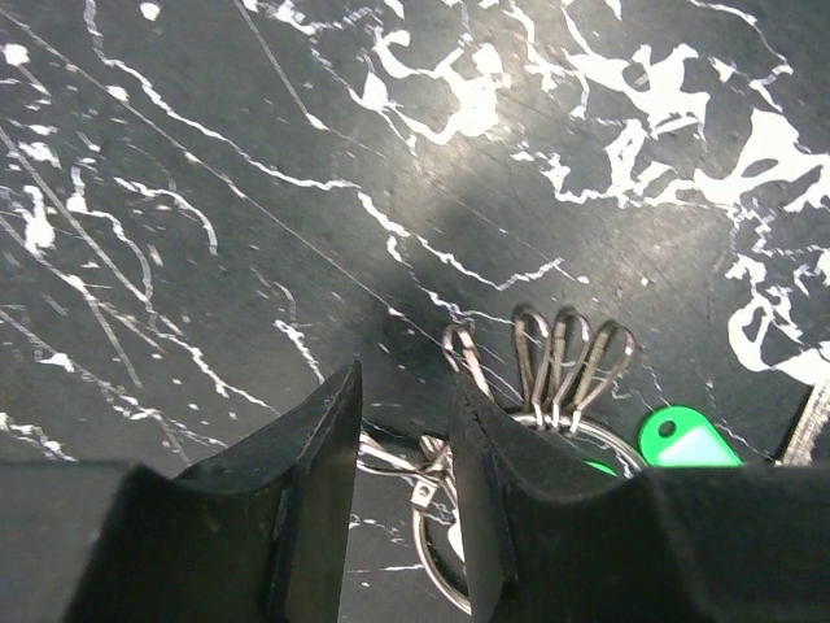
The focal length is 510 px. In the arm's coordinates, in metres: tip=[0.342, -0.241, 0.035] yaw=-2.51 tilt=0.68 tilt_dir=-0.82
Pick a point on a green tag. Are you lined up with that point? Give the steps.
Green tag: pixel (678, 438)
Where the gripper would land if lowered straight down: (405, 362)
Gap right in the image ≈ 0.086 m
Gap up in the image ≈ -0.021 m
Image right, in the arm's axes = (cos(yaw), sin(yaw)) = (cos(-2.51), sin(-2.51)) = (-0.807, -0.590)
Image up, in the arm's axes = (-sin(yaw), cos(yaw)) = (0.590, -0.807)
Move = gap right * image right + gap up * image up = 0.086 * (-0.807, -0.590) + (-0.021) * (0.590, -0.807) = (-0.082, -0.034) m
Target = tip + move = (0.342, -0.241) + (-0.082, -0.034) = (0.260, -0.275) m
Length of the move = sqrt((-0.082)^2 + (-0.034)^2) = 0.089 m
Lined up (within 0.02 m)? 0.089 >= 0.02, so no
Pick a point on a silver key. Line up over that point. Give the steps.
Silver key: pixel (799, 448)
Where the gripper would land if lowered straight down: (405, 362)
Gap right in the image ≈ 0.123 m
Gap up in the image ≈ -0.023 m
Image right, in the arm's axes = (cos(yaw), sin(yaw)) = (cos(-2.51), sin(-2.51)) = (-0.807, -0.590)
Image up, in the arm's axes = (-sin(yaw), cos(yaw)) = (0.590, -0.807)
Move = gap right * image right + gap up * image up = 0.123 * (-0.807, -0.590) + (-0.023) * (0.590, -0.807) = (-0.113, -0.054) m
Target = tip + move = (0.342, -0.241) + (-0.113, -0.054) = (0.229, -0.295) m
Length of the move = sqrt((-0.113)^2 + (-0.054)^2) = 0.125 m
Lined up already (within 0.02 m)? 0.125 >= 0.02, so no
